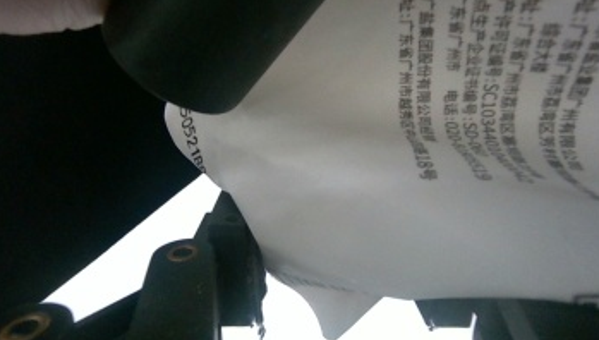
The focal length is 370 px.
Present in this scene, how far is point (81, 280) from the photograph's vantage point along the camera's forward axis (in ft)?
1.241

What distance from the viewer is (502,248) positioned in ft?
0.202

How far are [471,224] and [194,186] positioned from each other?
469 mm

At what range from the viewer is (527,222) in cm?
6.0

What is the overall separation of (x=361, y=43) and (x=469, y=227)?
36 mm

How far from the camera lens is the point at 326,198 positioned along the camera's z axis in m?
0.073

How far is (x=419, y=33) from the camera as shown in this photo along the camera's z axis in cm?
6.9

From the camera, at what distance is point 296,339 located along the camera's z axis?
0.772ft

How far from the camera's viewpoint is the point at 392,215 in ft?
0.223

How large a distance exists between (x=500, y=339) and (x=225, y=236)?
55 millimetres

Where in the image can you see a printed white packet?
(450,176)

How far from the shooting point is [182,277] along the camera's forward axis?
6.7cm

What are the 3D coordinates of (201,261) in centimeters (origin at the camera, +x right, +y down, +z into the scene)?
(-1.9, 1.7, 7.1)

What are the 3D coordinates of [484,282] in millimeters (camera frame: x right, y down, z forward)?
(32, 19, 63)
